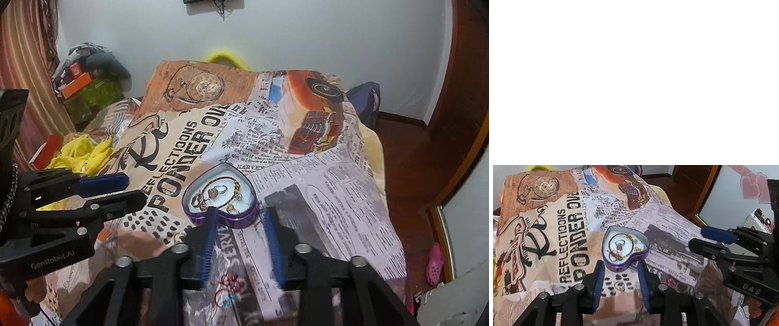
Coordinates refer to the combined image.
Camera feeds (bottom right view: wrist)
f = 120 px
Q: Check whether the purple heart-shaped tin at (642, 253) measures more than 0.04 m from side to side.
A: Yes.
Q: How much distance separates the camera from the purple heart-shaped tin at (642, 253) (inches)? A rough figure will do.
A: I'd say 9 in.
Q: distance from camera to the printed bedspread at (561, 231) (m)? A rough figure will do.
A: I'd say 0.28 m.
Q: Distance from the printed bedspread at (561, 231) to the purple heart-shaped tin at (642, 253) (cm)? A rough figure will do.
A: Straight line: 20 cm.
